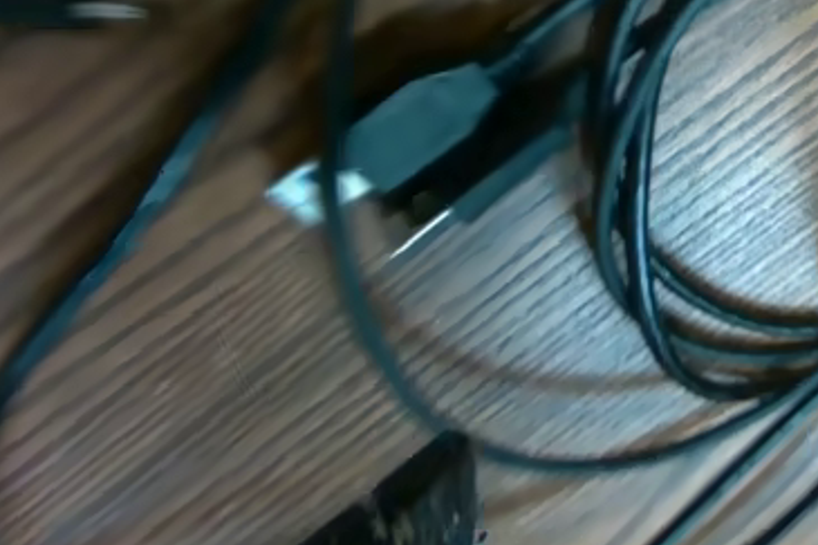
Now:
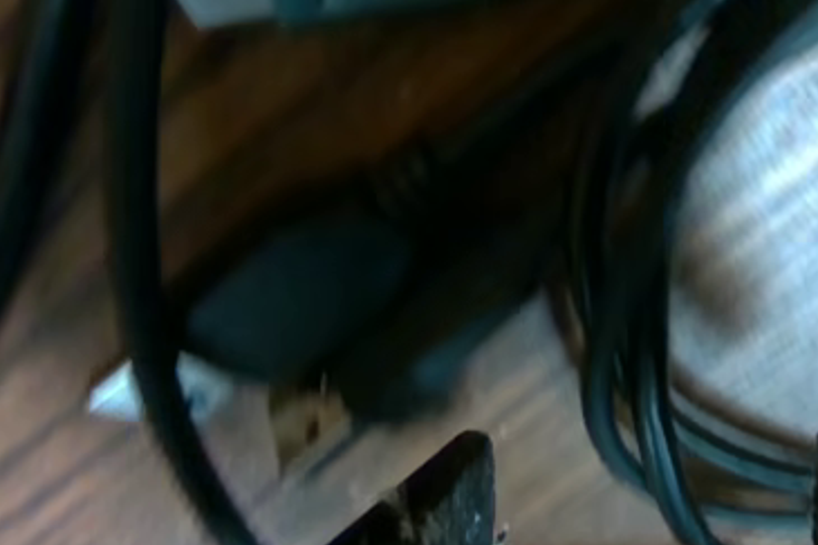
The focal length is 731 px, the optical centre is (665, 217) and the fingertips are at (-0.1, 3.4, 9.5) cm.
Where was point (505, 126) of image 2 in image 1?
[556, 26]
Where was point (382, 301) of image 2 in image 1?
[473, 130]
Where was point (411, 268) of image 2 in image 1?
[492, 108]
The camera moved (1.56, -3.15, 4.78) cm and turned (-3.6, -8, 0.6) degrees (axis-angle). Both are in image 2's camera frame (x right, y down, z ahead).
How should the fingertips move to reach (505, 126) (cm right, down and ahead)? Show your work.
Match in image 1: (556, 26)
Lens distortion: small
With the camera's turn undone = (556, 26) rotated by (3.6, 8, -0.6) degrees = (656, -21)
Disparity in x = 656 - 505 = 151 px
Pixels from centre = 656 - 665 = -9 px
Depth = (focal length * move right - pixels from centre * move ahead) / disparity = (731 * 1.56 - (-9) * 4.78) / 151 = (1140.36 - (-43.02)) / 151 = 1183.38 / 151 = 7.8 cm
Right of the camera = (x - centre x) * depth / focal length = (505 - 665) * 7.8 / 731 = -1.7 cm
Down from the camera = (y - centre y) * depth / focal length = (126 - 217) * 7.8 / 731 = -1.0 cm
Offset = (right, down, depth) - fingertips = (-1.7, -1.0, 7.8) - (-0.1, 3.4, 9.5) = (-1.6, -4.4, -1.7) cm
Would closing now pinch that exact spot? no
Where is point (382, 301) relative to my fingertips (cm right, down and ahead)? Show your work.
Match in image 1: (473, 130)
Lens distortion: small
With the camera's turn undone = (473, 130) rotated by (3.6, 8, -0.6) degrees = (577, 87)
Disparity in y = 87 - 301 = -214 px
Pixels from centre = 87 - 217 = -130 px
Depth = (focal length * move down - pixels from centre * move ahead) / disparity = (731 * (-3.15) - (-130) * 4.78) / (-214) = (-2302.65 - (-621.4)) / (-214) = -1681.25 / (-214) = 7.9 cm
Right of the camera = (x - centre x) * depth / focal length = (382 - 665) * 7.9 / 731 = -3.1 cm
Down from the camera = (y - centre y) * depth / focal length = (301 - 217) * 7.9 / 731 = 0.9 cm
Offset = (right, down, depth) - fingertips = (-3.1, 0.9, 7.9) - (-0.1, 3.4, 9.5) = (-3.0, -2.5, -1.6) cm
Would closing now pinch that exact spot? no
